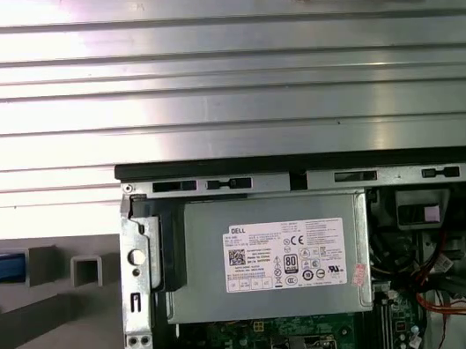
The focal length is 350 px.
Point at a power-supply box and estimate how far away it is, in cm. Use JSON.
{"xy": [268, 262], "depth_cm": 22.2}
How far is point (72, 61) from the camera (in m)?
0.381
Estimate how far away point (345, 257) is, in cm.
22.3
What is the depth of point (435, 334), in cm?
35.6
